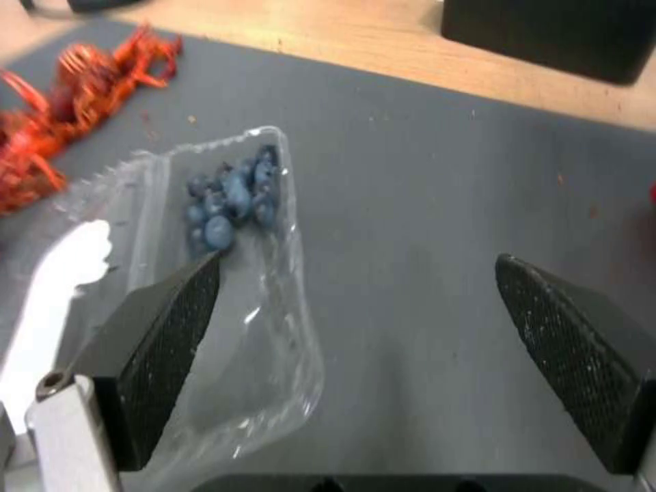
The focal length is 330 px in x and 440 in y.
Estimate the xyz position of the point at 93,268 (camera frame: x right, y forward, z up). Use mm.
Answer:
(-156, 216, -8)

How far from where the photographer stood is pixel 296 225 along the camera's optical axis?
0.883ft

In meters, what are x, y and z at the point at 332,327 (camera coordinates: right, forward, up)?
(0.001, 0.216, -0.038)

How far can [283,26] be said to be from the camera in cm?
50.6

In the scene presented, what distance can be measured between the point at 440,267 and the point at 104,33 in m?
0.599

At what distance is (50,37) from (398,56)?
1.827 feet

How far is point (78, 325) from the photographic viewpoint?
20.3 cm

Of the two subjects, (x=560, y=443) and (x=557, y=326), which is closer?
(x=557, y=326)

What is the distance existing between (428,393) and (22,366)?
0.230 meters

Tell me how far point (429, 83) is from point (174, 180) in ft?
0.958

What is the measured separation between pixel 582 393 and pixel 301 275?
0.180 meters

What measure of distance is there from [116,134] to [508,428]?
41.2 cm

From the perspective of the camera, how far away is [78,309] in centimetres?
20.7

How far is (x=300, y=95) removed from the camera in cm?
38.5

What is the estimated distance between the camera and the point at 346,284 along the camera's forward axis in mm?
234

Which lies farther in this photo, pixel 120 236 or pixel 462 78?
pixel 462 78

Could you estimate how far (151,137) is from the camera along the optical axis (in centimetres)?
35.2

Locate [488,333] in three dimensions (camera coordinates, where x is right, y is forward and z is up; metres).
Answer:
(0.100, 0.209, -0.039)

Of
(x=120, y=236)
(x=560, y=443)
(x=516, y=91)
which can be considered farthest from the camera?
(x=516, y=91)

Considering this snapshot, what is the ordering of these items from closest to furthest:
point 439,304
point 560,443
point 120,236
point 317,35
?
point 560,443 < point 439,304 < point 120,236 < point 317,35

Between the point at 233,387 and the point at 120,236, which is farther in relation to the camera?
the point at 120,236

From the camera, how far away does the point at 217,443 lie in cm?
18.1

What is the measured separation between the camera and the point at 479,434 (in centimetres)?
17.7
